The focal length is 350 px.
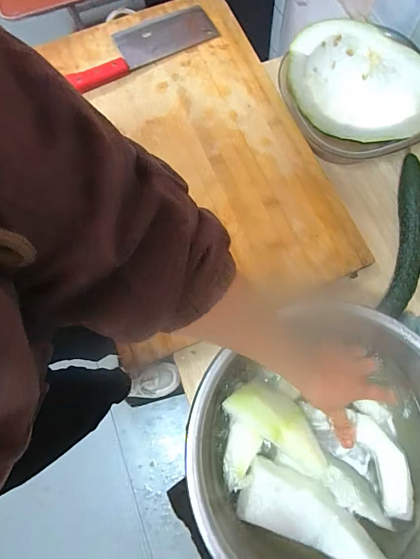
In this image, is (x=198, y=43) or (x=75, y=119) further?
(x=198, y=43)

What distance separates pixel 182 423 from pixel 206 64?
39.44 inches

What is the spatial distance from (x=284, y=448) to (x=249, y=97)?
495 mm

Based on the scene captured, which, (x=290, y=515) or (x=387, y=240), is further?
(x=387, y=240)

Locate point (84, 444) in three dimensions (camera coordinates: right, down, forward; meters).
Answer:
(-0.375, 0.492, 1.160)

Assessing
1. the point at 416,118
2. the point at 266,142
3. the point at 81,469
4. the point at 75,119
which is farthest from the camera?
the point at 81,469

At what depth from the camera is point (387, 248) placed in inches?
19.22

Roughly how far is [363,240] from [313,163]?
137 millimetres

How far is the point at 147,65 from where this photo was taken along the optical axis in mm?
551

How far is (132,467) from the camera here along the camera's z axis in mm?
1137

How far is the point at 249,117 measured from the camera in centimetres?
52.8

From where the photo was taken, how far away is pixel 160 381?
44.69 inches

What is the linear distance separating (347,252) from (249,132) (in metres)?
0.234

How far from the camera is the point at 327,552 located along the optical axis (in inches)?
14.93

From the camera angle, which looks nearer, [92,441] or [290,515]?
[290,515]

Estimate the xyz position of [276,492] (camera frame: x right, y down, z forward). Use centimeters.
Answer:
(7.4, 22.6, 40.0)

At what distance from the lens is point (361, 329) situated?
1.383 feet

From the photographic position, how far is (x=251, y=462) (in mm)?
406

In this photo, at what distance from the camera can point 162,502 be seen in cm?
112.3

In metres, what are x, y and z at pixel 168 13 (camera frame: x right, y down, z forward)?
(-0.070, -0.465, 0.579)

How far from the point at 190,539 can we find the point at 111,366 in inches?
21.37

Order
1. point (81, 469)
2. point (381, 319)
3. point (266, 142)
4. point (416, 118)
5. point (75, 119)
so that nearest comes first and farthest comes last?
point (75, 119) → point (381, 319) → point (416, 118) → point (266, 142) → point (81, 469)

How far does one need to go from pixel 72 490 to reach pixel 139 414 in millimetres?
267
